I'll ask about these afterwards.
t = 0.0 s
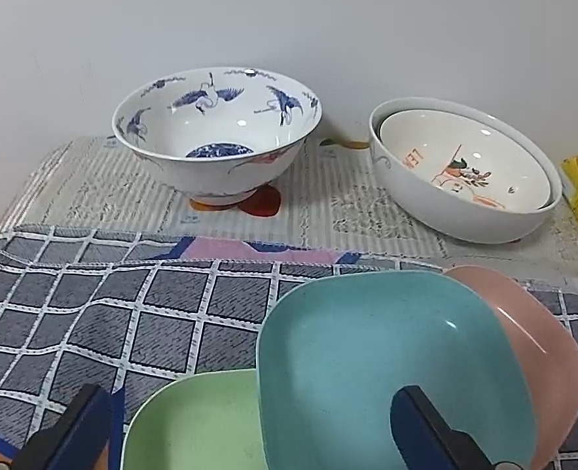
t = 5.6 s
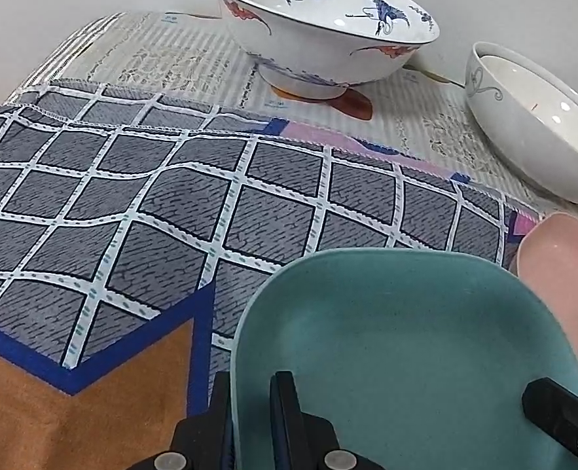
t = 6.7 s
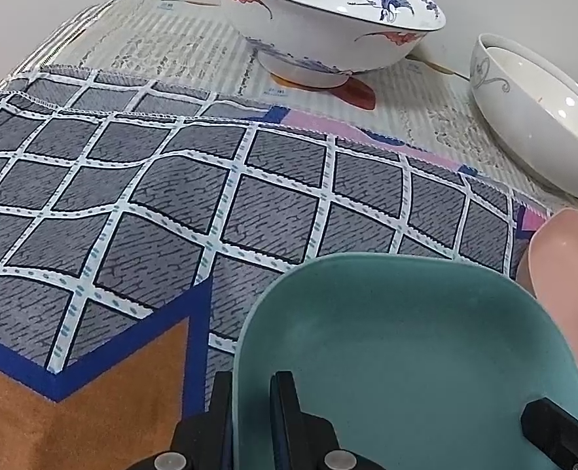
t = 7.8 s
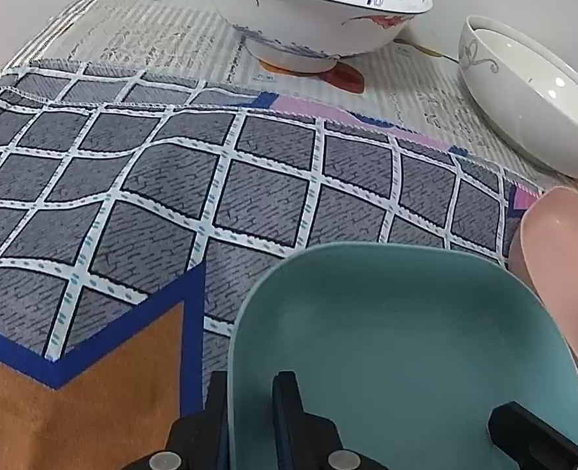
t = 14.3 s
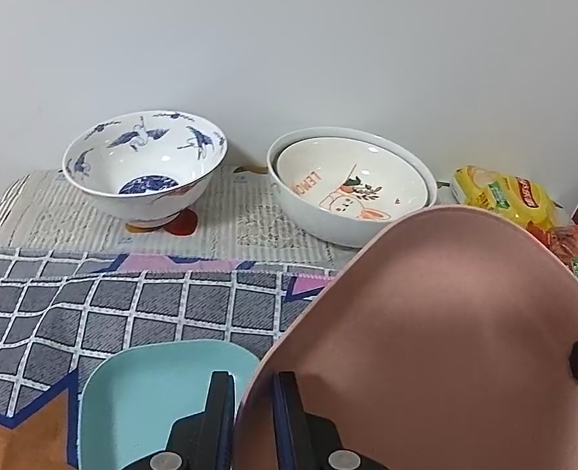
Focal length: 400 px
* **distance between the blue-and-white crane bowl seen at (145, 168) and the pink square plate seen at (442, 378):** 44.2 cm
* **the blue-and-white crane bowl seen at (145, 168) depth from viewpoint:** 48.3 cm
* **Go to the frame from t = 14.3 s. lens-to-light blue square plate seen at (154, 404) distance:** 27.3 cm
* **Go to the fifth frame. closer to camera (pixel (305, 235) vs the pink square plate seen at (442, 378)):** The pink square plate seen at (442, 378)
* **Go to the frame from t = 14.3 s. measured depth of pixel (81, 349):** 29.6 cm
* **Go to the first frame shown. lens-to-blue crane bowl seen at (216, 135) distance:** 41.0 cm
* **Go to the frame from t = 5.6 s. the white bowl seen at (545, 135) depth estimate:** 25.1 cm
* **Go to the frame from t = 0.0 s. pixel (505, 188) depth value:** 38.5 cm
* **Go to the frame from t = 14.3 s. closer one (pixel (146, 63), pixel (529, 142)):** Pixel (146, 63)
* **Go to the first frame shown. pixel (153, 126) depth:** 37.3 cm
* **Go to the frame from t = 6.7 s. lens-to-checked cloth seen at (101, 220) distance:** 15.1 cm
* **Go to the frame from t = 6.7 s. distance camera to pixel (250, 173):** 18.6 cm
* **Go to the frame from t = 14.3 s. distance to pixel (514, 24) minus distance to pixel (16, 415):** 20.3 cm
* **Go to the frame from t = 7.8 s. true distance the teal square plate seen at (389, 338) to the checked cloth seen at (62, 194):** 15.7 cm
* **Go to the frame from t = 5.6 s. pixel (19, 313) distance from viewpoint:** 12.9 cm
